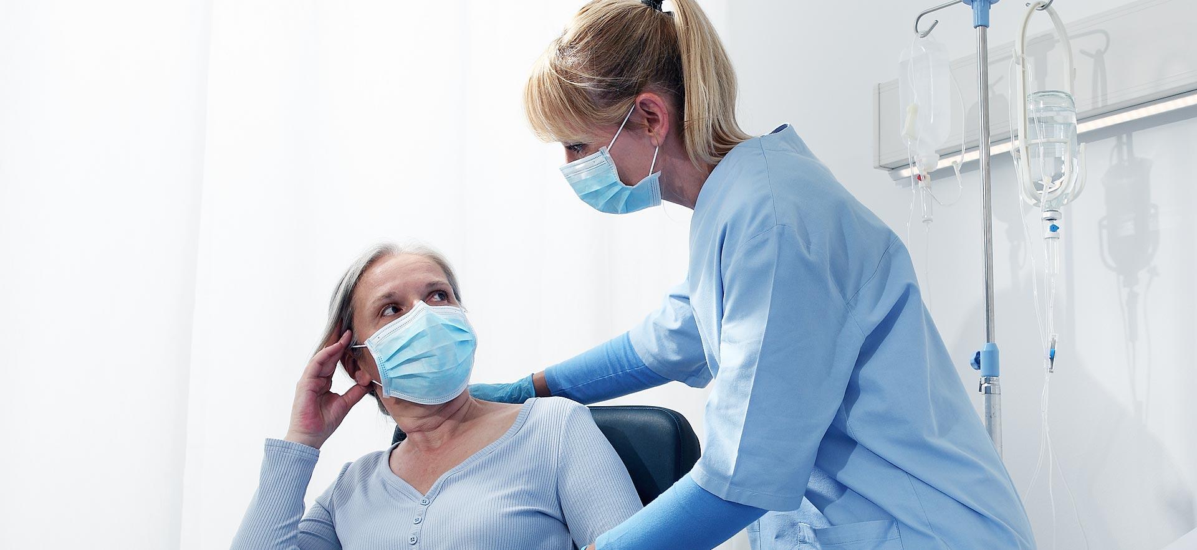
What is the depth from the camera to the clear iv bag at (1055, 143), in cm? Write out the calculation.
Edges: (1052, 90), (1052, 211)
Real span parallel to the image plane ≈ 23.2 cm
Span in pixels = 211 - 90 = 121 px
Focal length ≈ 940 px
Depth = focal length * real span / span in pixels = 940 * 23.2 / 121 = 180.2 cm
